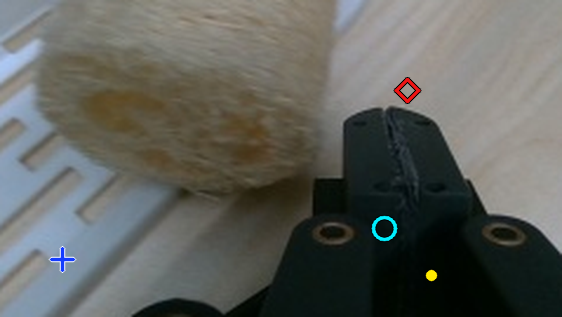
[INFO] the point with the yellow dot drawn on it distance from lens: 76mm
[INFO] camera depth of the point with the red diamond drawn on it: 128mm
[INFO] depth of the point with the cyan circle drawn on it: 76mm
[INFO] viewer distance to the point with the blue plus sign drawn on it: 109mm
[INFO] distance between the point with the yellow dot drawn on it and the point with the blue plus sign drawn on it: 74mm
